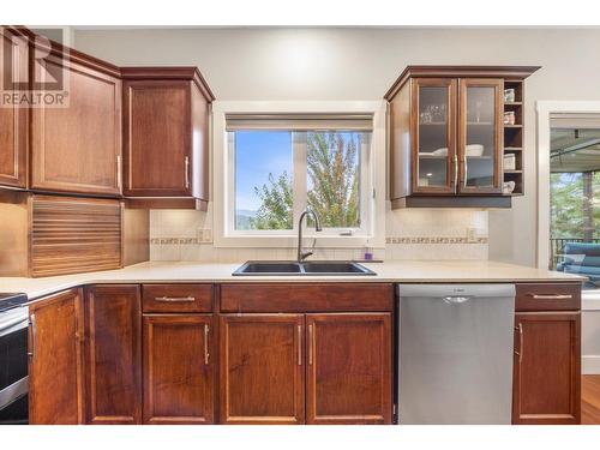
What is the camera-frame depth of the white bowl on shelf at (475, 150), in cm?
206.8
